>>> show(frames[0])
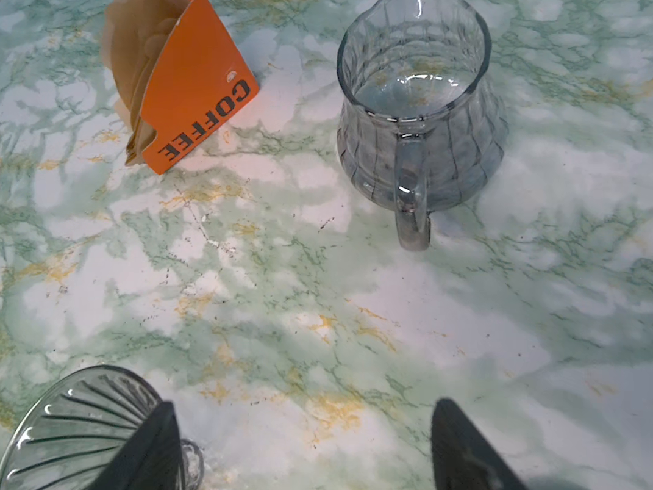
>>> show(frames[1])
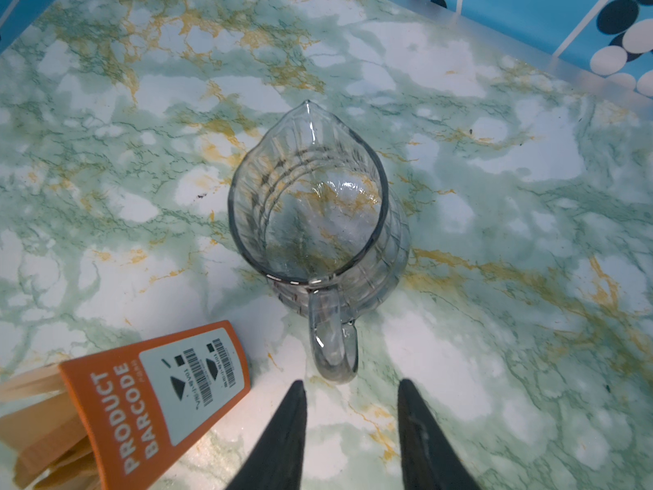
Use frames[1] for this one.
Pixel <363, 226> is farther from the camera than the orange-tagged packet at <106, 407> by 0.108 meters.
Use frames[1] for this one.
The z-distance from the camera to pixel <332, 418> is 0.194 meters.
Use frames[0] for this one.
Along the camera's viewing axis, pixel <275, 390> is 0.273 meters out.
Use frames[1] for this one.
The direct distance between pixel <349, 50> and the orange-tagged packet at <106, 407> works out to 0.294 meters.
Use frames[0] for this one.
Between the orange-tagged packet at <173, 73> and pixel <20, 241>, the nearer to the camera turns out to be the orange-tagged packet at <173, 73>.
